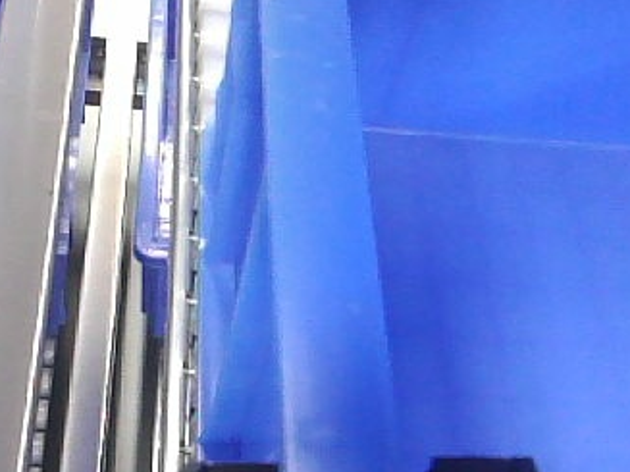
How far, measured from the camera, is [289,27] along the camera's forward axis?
159mm

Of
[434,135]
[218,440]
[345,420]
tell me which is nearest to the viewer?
[345,420]

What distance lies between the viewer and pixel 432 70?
33.4cm

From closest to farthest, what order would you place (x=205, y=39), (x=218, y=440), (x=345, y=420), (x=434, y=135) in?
(x=345, y=420)
(x=218, y=440)
(x=434, y=135)
(x=205, y=39)

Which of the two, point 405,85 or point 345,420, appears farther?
point 405,85

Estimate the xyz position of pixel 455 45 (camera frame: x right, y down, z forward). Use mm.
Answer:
(48, -65, 323)

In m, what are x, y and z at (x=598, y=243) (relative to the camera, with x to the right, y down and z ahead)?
(0.104, 0.003, 0.351)

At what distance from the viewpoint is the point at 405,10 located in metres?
0.304

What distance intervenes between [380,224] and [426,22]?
7.1 cm

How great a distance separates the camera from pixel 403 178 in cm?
35.1

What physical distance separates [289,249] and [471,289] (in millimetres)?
212

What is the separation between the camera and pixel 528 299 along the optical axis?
1.093 ft

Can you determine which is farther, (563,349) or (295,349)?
(563,349)

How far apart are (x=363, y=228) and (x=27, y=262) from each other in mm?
270

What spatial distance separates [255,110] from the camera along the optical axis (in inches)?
7.64

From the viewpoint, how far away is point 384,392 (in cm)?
11.5

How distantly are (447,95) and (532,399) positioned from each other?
0.372 ft

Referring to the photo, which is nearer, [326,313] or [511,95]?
[326,313]

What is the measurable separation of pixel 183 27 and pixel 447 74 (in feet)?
0.709

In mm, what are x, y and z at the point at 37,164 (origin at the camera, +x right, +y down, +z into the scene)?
(-116, -30, 406)

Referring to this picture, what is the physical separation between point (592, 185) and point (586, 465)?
4.52 inches

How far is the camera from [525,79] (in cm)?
34.2

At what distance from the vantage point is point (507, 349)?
1.052ft
